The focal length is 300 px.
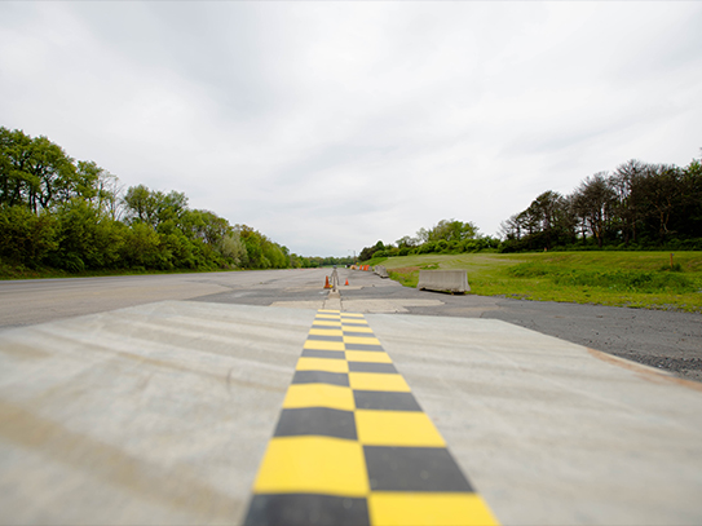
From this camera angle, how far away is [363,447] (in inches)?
66.8

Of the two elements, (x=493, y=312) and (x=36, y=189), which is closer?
(x=493, y=312)

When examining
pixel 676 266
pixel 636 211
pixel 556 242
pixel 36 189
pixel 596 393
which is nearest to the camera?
pixel 596 393

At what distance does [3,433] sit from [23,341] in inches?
92.8

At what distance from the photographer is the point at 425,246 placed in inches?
2453

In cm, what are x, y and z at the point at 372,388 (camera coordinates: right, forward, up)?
(20, 251, -107)

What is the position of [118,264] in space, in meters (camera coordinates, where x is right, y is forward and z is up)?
(-23.38, 30.69, -0.19)

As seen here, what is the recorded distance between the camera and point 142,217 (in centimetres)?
4685

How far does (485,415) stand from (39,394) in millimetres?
3215

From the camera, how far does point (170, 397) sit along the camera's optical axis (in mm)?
2241

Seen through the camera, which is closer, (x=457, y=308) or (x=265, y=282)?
(x=457, y=308)

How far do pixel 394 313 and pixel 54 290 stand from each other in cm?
1208

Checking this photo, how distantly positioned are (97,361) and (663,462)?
4.36 m

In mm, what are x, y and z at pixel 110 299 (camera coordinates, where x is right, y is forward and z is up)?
(-6158, 7826, -946)

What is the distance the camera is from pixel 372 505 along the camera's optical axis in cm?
127

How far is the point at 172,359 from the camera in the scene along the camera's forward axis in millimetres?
2981

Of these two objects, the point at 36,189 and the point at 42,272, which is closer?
the point at 42,272

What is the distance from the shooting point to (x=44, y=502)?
1.31 m

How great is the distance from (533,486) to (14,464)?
2562mm

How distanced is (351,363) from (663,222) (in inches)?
1863

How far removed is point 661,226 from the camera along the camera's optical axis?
3332 centimetres

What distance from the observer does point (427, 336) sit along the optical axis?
4.27 meters

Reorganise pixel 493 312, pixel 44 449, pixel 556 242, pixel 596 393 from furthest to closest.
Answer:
pixel 556 242
pixel 493 312
pixel 596 393
pixel 44 449
